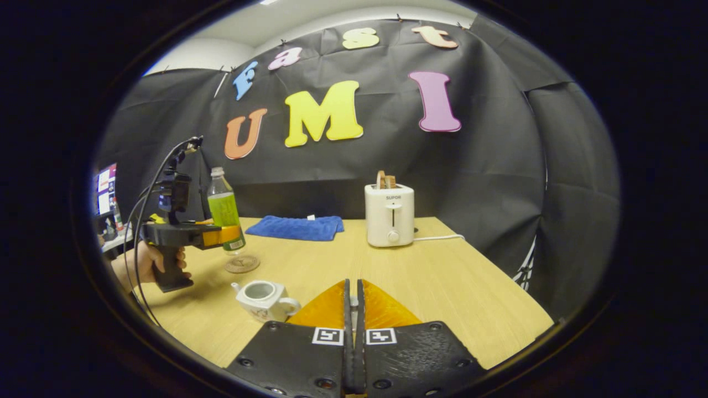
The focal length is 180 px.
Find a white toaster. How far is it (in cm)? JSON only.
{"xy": [389, 202], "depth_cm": 44.3}
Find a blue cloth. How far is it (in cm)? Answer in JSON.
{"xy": [274, 227], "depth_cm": 62.8}
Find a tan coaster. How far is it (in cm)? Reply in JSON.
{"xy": [241, 264], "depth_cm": 36.4}
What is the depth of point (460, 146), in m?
0.552
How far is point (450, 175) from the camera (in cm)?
61.0
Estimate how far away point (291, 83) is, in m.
0.680
